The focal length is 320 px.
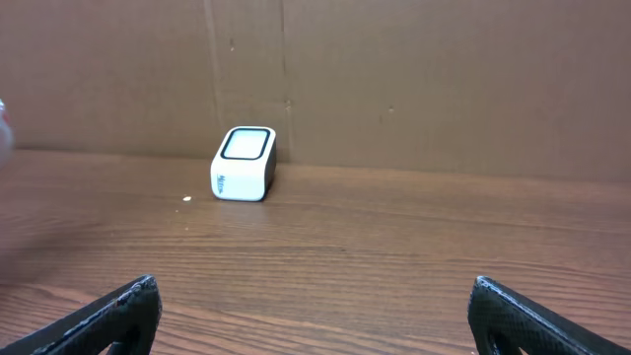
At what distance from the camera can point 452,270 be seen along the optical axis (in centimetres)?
36.8

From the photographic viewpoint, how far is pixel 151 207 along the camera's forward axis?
50.8 centimetres

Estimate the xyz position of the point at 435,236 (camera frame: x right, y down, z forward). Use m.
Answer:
(0.164, 0.080, 0.428)

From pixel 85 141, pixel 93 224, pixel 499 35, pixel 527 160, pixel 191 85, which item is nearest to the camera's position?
pixel 93 224

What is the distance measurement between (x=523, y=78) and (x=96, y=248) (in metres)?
0.69

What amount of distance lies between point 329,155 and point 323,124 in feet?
0.21

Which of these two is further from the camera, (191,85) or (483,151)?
(191,85)

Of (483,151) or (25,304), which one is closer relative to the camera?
(25,304)

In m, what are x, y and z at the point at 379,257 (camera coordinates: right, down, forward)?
(0.081, 0.100, 0.390)

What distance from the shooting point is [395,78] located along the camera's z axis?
1.844 feet

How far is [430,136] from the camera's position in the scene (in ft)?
1.94

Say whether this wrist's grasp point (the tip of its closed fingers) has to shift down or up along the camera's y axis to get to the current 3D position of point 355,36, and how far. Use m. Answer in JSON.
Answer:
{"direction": "up", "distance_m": 0.273}

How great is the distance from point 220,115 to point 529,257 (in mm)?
571

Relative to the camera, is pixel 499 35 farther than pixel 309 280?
Yes

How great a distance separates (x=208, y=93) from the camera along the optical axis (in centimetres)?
63.8

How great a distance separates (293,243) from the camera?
1.375 ft

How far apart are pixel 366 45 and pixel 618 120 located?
0.43 m

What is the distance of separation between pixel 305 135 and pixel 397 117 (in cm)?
18.0

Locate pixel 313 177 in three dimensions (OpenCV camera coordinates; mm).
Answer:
(1, 3, 597)

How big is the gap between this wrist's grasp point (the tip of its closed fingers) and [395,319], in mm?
250

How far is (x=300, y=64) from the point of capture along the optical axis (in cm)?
58.2

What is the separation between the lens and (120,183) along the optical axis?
590mm

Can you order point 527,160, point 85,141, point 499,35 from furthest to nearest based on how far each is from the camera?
point 85,141
point 527,160
point 499,35

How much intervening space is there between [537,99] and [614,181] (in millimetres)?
210

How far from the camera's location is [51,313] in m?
0.32

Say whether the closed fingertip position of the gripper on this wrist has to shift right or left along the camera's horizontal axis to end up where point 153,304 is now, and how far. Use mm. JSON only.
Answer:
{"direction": "left", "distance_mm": 46}

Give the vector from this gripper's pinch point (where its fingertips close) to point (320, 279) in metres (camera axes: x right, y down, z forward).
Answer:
(0.009, 0.081, 0.263)
